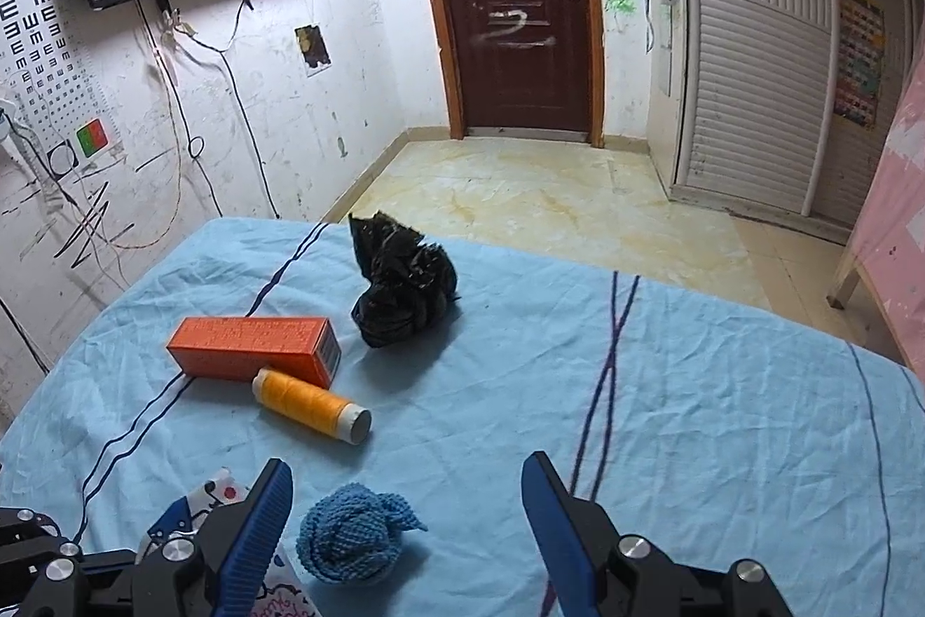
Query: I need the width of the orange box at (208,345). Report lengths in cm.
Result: 3.0
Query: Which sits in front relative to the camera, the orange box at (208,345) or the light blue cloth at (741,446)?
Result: light blue cloth
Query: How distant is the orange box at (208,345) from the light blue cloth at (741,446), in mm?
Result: 252
